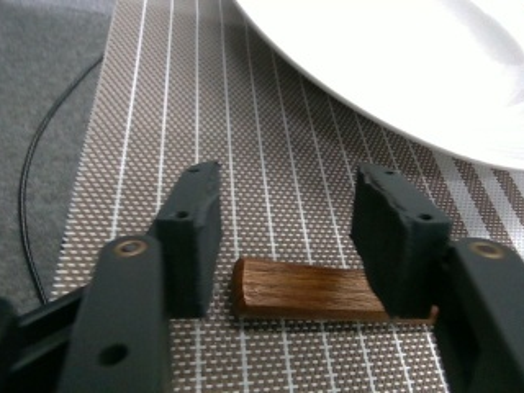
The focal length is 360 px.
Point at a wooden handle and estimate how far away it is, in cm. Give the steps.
Location: (290, 290)
Endpoints: (310, 319), (313, 268)
Span in pixels = √((313 − 310)² + (319 − 268)²) = 51 px
Real span ≈ 1.5 cm
Distance = focal length × real span / span in pixels = 360 × 1.5 / 51 = 10.6 cm
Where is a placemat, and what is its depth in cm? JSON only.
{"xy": [203, 100], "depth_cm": 14.9}
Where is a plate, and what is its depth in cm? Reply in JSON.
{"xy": [464, 71], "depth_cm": 21.1}
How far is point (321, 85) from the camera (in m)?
0.118
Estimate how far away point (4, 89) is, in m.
0.955
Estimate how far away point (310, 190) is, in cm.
13.8
